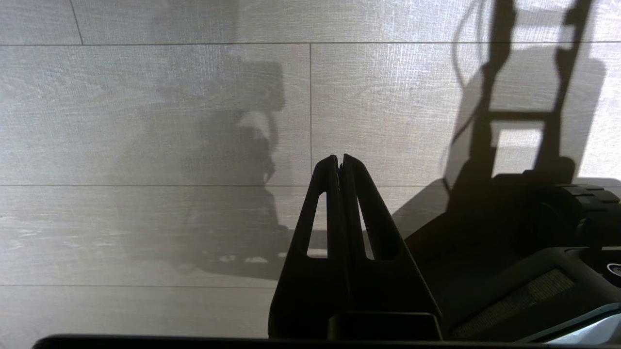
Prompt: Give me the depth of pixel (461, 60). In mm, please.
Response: Its depth is about 392 mm.

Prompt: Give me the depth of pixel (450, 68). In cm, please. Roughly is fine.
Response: Roughly 40 cm from the viewpoint.

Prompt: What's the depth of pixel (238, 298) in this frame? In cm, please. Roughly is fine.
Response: Somewhere near 56 cm.

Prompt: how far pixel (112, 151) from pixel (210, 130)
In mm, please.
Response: approx 152 mm

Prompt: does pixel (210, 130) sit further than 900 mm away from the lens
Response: No.

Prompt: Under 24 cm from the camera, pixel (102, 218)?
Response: No.

